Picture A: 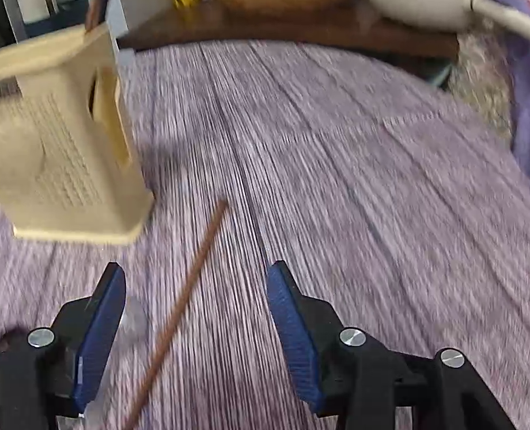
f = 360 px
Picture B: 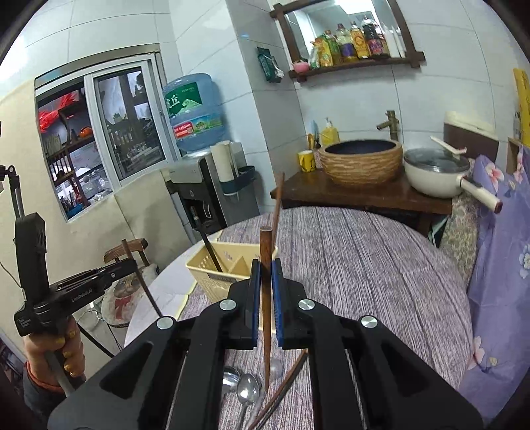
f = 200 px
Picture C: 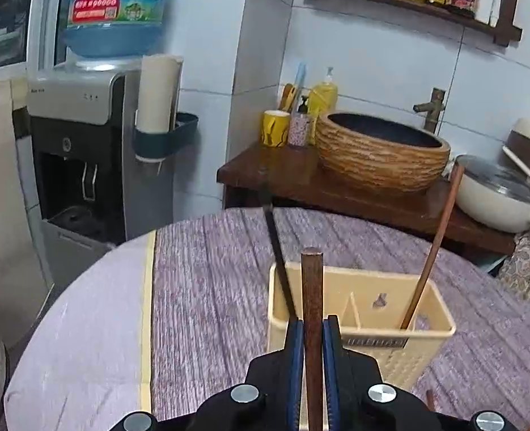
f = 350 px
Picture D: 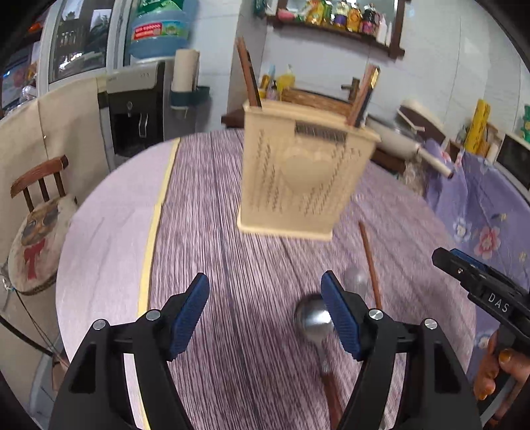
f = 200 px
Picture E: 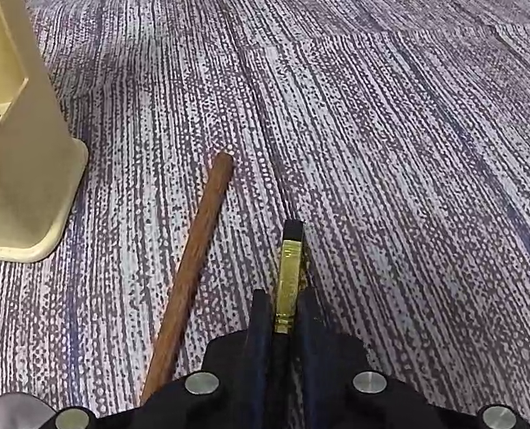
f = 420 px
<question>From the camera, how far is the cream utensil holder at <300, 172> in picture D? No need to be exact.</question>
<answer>20cm.</answer>
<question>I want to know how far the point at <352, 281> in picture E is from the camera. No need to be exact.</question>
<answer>13cm.</answer>
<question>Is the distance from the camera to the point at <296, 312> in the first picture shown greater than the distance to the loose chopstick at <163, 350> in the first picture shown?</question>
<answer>Nope.</answer>
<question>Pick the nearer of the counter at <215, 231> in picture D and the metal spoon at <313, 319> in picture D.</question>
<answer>The metal spoon.</answer>
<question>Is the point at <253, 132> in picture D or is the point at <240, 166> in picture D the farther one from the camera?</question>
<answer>The point at <240, 166> in picture D.</answer>
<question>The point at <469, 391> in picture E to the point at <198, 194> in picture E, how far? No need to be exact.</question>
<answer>12cm.</answer>
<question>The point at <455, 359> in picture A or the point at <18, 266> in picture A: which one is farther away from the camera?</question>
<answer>The point at <18, 266> in picture A.</answer>
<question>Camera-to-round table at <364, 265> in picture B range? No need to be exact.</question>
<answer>41cm.</answer>
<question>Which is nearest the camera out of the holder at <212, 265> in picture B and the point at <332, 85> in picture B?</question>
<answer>The holder at <212, 265> in picture B.</answer>
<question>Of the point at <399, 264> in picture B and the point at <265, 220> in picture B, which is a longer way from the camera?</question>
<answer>The point at <265, 220> in picture B.</answer>
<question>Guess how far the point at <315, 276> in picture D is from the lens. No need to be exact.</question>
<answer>22cm.</answer>
